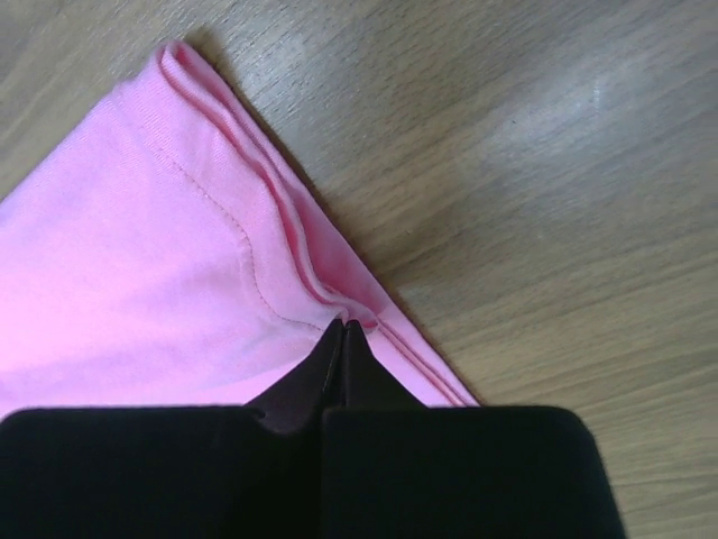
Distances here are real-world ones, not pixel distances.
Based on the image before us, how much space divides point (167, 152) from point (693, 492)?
0.846 feet

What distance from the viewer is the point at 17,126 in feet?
0.464

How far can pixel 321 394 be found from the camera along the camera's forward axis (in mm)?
86

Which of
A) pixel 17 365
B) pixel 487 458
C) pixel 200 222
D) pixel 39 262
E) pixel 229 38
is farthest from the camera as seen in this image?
pixel 17 365

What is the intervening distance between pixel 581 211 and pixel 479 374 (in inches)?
2.97

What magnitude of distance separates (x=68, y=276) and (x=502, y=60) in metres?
0.176

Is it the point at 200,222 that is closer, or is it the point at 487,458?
the point at 487,458

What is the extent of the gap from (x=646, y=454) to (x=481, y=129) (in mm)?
161

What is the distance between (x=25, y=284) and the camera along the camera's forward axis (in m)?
0.182

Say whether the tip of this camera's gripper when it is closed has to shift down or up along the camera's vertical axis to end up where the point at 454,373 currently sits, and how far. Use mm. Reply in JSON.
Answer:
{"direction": "down", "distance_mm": 21}

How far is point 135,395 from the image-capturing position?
210 mm

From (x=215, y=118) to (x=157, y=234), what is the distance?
0.052m

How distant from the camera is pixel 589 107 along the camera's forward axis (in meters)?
0.114

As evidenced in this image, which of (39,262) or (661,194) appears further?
(39,262)

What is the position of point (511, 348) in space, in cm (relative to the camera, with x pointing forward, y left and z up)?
(16.4, -5.6, -2.9)

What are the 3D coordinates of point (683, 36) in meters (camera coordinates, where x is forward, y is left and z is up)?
(0.103, -0.076, 0.056)

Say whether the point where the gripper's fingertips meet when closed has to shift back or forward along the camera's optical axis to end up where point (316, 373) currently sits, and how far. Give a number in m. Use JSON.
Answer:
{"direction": "back", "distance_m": 0.051}

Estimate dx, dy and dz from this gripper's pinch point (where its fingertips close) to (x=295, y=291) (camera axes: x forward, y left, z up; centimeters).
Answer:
(0.9, 1.8, 1.3)

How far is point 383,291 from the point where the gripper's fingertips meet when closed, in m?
0.020

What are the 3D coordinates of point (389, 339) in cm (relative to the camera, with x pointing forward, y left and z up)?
(16.8, -1.1, -2.6)

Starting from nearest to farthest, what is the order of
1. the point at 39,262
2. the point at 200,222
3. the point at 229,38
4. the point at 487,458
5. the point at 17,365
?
the point at 487,458
the point at 229,38
the point at 200,222
the point at 39,262
the point at 17,365

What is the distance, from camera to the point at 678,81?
108mm

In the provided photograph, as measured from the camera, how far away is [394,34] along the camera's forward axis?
111 mm

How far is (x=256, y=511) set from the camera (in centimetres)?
4.3

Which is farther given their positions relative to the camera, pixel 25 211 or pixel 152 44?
pixel 25 211

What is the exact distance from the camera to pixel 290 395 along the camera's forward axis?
0.085m

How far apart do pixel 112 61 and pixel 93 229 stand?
63 mm
